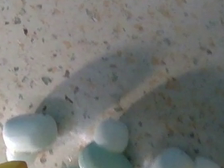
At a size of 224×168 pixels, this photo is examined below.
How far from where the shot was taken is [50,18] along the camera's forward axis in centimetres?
12.1

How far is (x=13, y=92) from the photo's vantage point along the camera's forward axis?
0.14 m

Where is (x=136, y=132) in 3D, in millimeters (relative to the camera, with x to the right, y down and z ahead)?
(9, 18, 118)

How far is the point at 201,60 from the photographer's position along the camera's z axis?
103 mm

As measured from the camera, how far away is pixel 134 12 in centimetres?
10.8

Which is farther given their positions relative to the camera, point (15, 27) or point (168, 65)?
point (15, 27)

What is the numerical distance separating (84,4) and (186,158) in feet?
0.21

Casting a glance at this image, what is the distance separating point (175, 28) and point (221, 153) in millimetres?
45

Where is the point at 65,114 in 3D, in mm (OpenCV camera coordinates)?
(-18, 12, 128)

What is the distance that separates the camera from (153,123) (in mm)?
114

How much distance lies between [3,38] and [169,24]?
6.9 centimetres

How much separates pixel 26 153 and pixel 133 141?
43 mm

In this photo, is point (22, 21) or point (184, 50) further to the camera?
point (22, 21)

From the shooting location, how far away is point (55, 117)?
0.426ft

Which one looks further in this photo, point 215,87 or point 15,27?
point 15,27

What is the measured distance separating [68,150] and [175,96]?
50mm

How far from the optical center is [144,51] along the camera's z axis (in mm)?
110

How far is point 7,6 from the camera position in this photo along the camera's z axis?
0.418 ft

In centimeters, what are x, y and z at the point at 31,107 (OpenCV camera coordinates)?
(-3.3, 0.9, 13.3)

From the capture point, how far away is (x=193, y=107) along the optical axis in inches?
4.23

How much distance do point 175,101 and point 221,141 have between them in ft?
0.07
